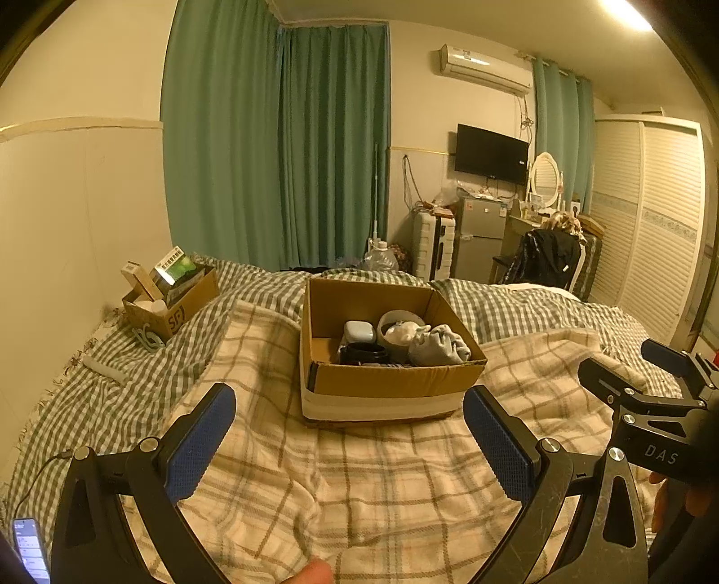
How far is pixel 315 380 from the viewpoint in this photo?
26.5cm

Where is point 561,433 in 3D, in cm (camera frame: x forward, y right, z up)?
(25.0, 27.3, -16.2)

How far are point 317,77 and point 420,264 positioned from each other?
185.3cm

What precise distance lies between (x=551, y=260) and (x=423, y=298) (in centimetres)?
127.4

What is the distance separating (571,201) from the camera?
6.349 feet

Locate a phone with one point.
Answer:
(29, 550)

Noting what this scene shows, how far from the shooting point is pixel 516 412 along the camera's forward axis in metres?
0.310

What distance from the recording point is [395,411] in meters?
0.308

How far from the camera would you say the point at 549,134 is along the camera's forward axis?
1.705 meters

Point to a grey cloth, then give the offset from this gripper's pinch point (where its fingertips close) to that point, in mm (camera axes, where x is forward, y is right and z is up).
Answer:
(438, 346), offset (193, 110, -13)

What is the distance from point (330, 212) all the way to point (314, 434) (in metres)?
2.230

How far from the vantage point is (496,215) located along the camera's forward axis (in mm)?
1855

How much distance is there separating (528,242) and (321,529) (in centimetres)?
161.7

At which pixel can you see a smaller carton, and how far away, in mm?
(173, 294), 489 mm

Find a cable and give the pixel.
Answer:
(146, 338)

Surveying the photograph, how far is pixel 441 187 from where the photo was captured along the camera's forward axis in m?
2.120

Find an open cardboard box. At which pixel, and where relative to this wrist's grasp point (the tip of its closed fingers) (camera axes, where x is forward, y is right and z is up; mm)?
(386, 382), offset (145, 39, -42)

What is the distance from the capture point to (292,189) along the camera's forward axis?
220.1 centimetres

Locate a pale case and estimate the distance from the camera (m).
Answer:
(359,332), 0.420 m

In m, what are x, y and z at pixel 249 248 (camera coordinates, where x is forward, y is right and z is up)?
(1.631, -0.623, 0.370)

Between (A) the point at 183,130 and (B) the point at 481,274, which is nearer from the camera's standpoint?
(A) the point at 183,130

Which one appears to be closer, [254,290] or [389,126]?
[254,290]

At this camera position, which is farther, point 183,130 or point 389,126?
point 389,126
